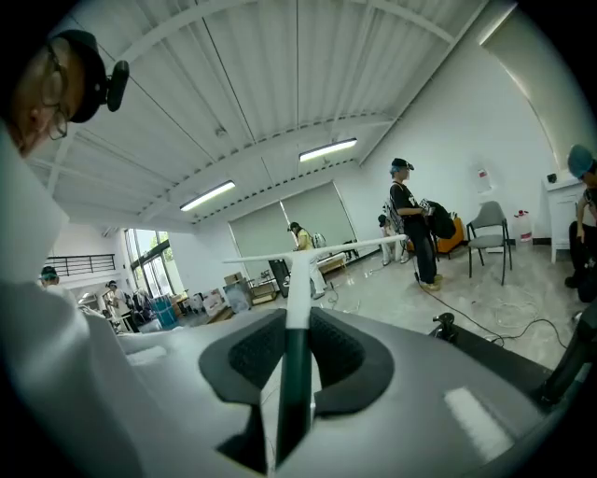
Can you measure the spot at (258, 176) to the spot at (195, 181)? Give it in meters. Use a full sentence. The spot at (258, 176) and the spot at (195, 181) sit about 1.52 meters from each other.
Give me the range from the camera to the spot at (187, 180). Give it in meters. Use a full sentence. The spot at (187, 180) appears at a camera distance of 2.12 meters.
distance from camera to the spot at (173, 228)? Give it in meters. Use a full sentence. Judging by eye, the spot at (173, 228) is 3.25 meters from the camera.
What is the direct line distance between the spot at (173, 228) and the spot at (201, 318)? Give it in meters. Use a full sentence. The 3D distance between the spot at (173, 228) and the spot at (201, 318) comes to 2.66 meters.
